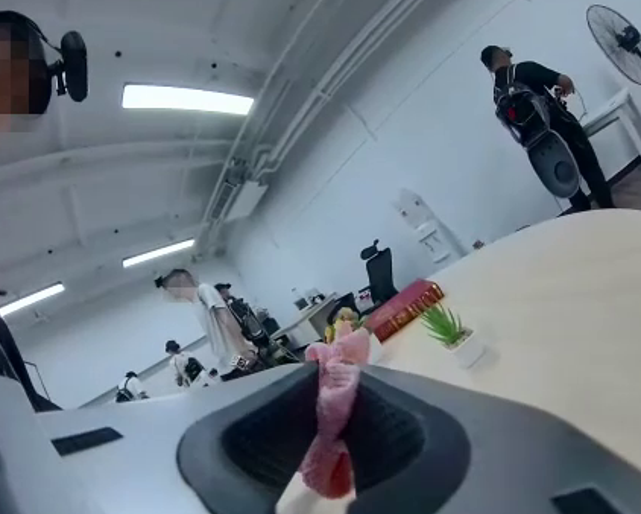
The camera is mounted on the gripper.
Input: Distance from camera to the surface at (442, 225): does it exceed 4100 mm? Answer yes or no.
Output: No
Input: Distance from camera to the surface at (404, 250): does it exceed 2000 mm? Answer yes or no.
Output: Yes
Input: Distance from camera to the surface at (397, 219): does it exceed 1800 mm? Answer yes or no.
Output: Yes
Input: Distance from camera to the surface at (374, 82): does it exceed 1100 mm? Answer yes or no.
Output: Yes
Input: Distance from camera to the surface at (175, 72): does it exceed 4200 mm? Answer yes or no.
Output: No
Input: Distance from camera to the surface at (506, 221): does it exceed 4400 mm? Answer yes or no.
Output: No
